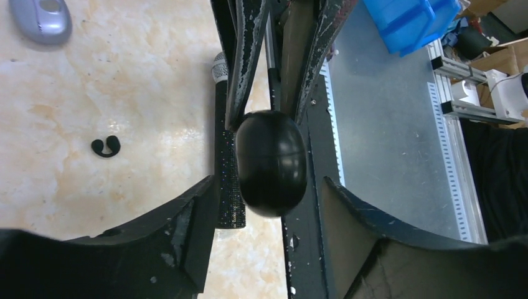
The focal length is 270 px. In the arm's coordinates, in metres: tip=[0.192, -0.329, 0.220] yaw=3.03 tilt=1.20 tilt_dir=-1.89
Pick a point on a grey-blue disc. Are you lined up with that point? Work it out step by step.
Grey-blue disc: pixel (38, 18)
Spot straight below the gripper: (189, 208)
Error right in the image: about -0.172 m
Error up in the image: about 0.177 m
Image right, in the arm's axes = (cos(yaw), sin(yaw)) = (cos(3.03), sin(3.03)) = (-0.994, 0.111)
Image up, in the arm's axes = (-sin(yaw), cos(yaw)) = (-0.111, -0.994)
Move = error right * image right + error up * image up = -0.172 * (-0.994, 0.111) + 0.177 * (-0.111, -0.994) = (0.151, -0.195) m
New position = tip + move = (0.192, -0.329) + (0.151, -0.195) = (0.343, -0.524) m
Distance to move = sqrt(0.151^2 + (-0.195)^2) = 0.247 m
Lined up (within 0.02 m)? 0.247 >= 0.02, so no
